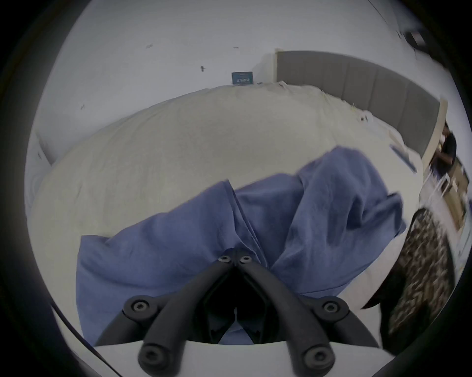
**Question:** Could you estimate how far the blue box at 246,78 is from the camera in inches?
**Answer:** 35.1

